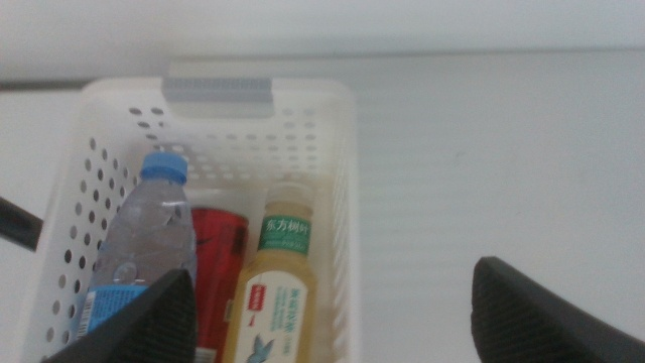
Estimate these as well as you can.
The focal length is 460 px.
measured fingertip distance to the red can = 233 mm
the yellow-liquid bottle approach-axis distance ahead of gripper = 164 mm
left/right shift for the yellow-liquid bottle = Left by 35 mm
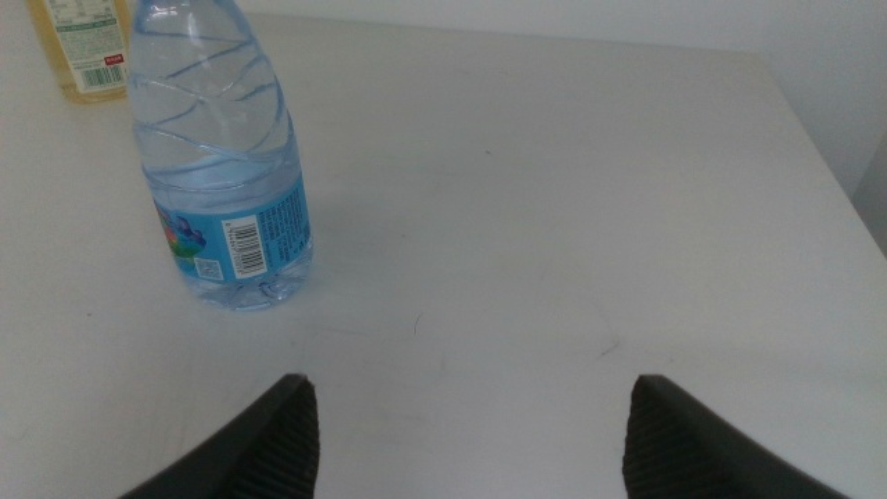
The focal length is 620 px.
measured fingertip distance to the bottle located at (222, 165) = 170 mm
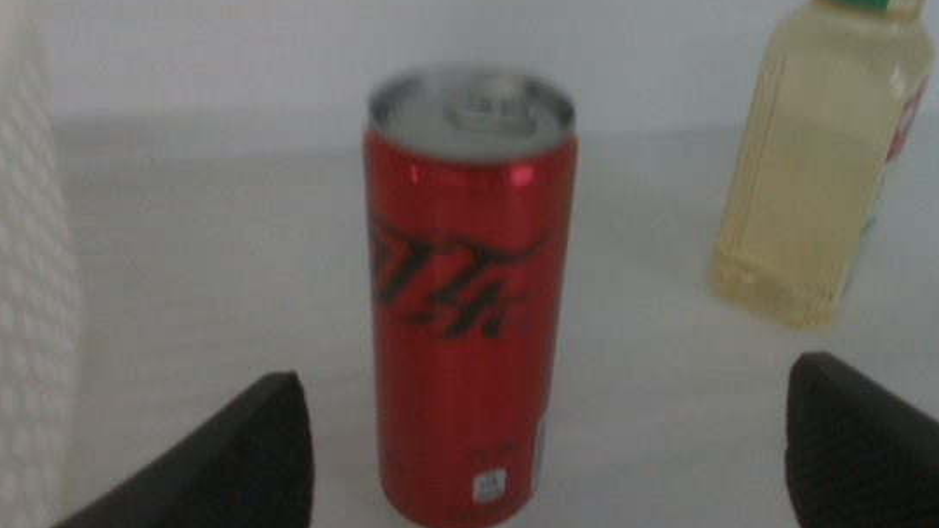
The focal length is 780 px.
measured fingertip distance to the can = 88 mm
